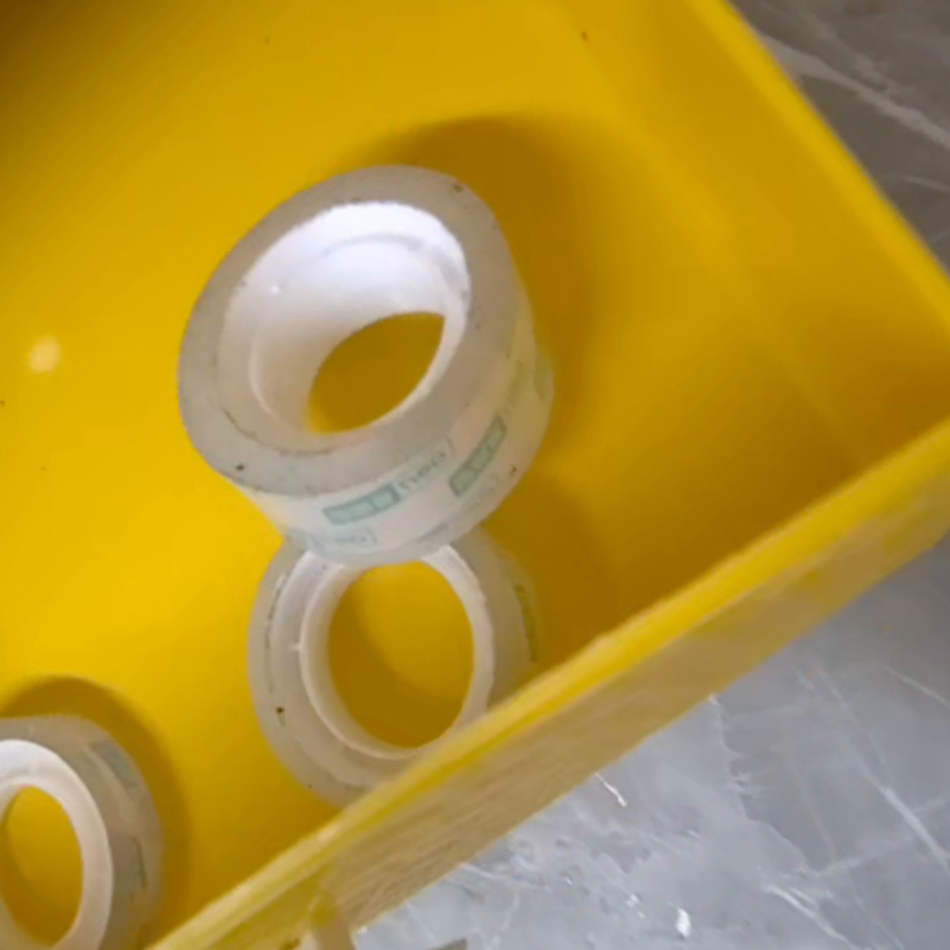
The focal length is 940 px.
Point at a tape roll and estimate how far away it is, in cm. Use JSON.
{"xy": [379, 242], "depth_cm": 11.8}
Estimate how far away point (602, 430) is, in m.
0.126
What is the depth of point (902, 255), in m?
0.065
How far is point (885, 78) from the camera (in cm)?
19.4
